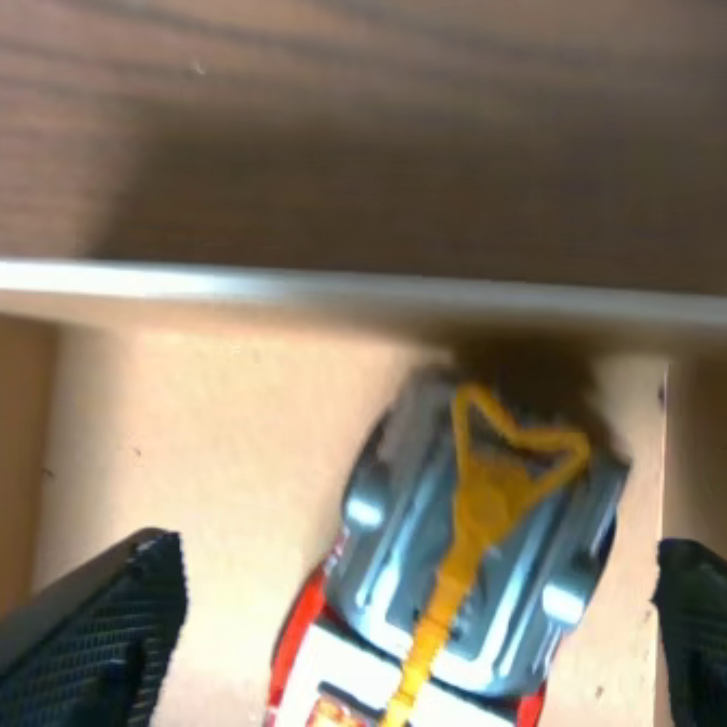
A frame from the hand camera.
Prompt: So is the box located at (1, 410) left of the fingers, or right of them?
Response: left

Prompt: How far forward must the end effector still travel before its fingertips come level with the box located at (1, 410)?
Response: 93 mm

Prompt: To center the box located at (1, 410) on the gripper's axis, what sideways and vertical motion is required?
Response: left: 114 mm; down: 27 mm

